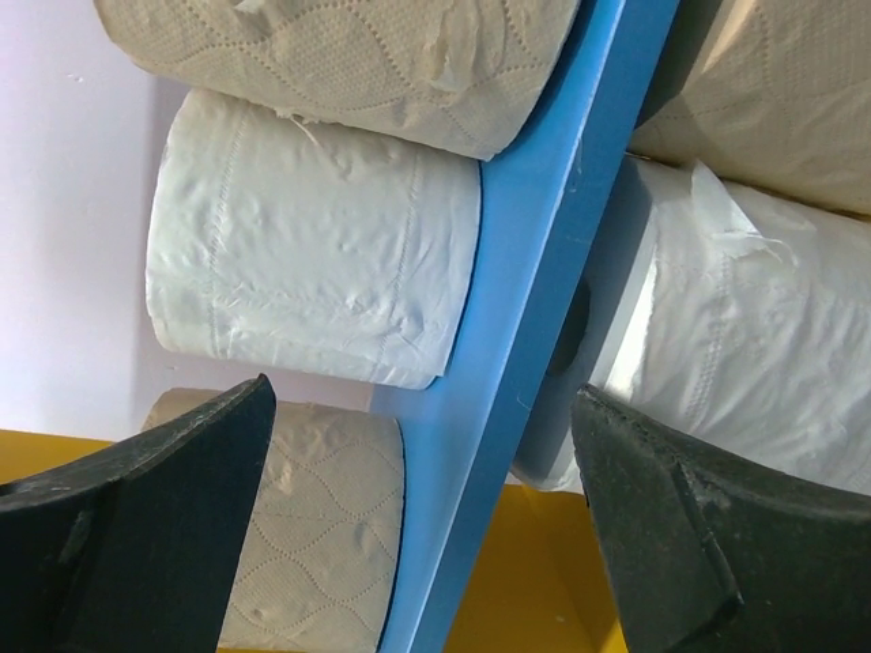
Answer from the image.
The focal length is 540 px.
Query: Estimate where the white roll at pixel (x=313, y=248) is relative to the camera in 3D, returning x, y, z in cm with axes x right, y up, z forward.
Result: (-3.5, 2.6, 16.6)
